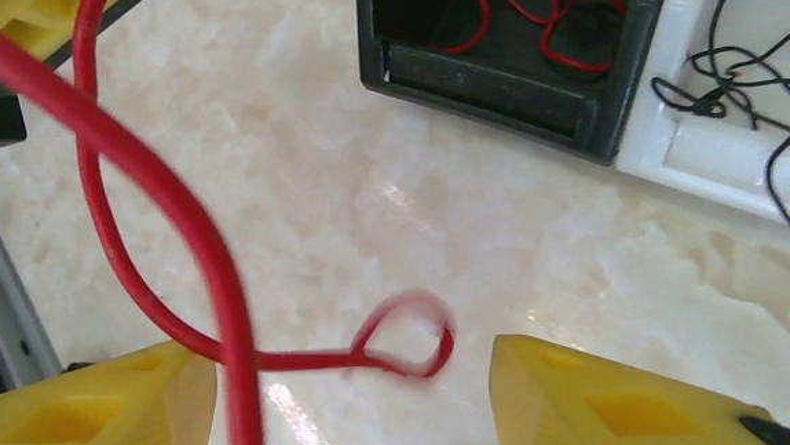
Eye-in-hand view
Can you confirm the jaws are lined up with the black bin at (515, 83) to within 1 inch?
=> No
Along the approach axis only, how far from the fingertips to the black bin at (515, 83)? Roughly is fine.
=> It's 14 centimeters.
